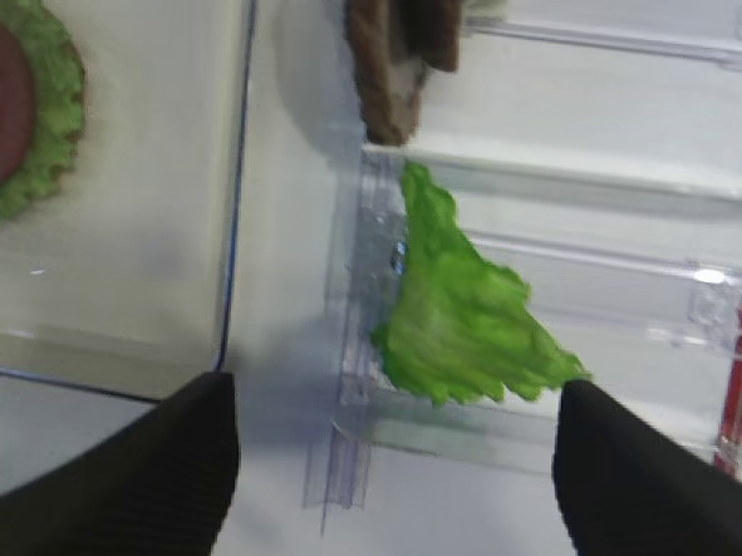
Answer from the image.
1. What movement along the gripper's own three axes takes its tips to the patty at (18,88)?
Shift 15.5 centimetres left, 4.9 centimetres up and 15.7 centimetres forward.
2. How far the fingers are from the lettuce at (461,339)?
9.1 centimetres, roughly.
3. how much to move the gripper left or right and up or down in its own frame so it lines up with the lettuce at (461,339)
The sideways and vertical offset from the gripper's axis to the lettuce at (461,339) is 2.0 centimetres right and 2.8 centimetres down.
